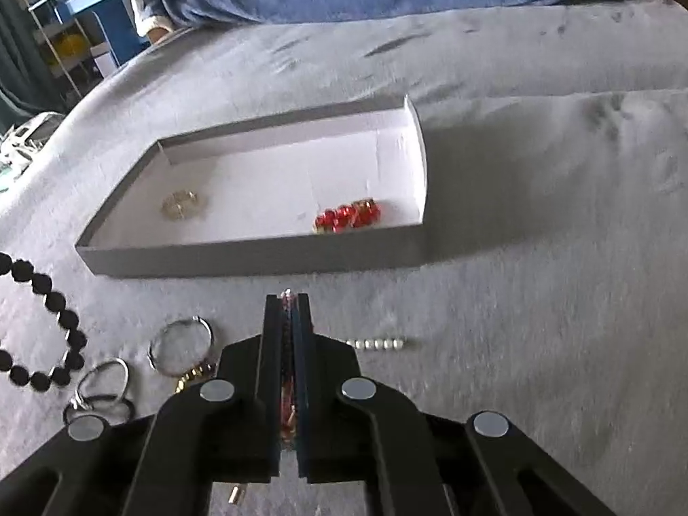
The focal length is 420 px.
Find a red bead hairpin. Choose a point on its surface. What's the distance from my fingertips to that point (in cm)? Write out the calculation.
Where the fingertips would meet: at (286, 323), depth ≈ 12.9 cm
Red bead hairpin: at (356, 214), depth ≈ 30.7 cm
Ahead = object depth − fingertip depth = 30.7 − 12.9 = 17.8 cm
Right of the fingertips ≈ 5.4 cm
Down from the fingertips ≈ -3.2 cm
Straight-line distance = √(ahead² + right² + down²) = √(17.8² + 5.4² + (-3.2)²) = 18.9 cm
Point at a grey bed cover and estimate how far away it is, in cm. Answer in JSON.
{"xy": [625, 282], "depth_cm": 19.2}
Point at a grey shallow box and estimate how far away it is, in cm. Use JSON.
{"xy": [262, 177], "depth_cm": 40.9}
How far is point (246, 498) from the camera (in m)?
0.174
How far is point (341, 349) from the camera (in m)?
0.096
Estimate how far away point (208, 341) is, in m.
0.269
